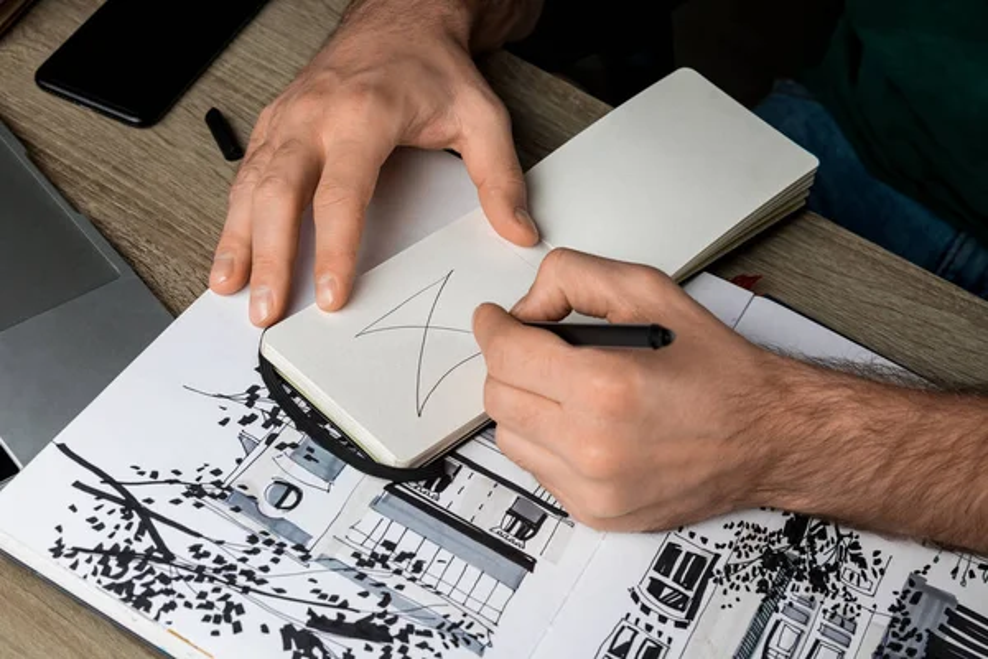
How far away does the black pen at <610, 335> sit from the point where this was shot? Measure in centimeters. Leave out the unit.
70.4
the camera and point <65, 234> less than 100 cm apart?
yes
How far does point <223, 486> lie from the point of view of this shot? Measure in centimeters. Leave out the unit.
73.9
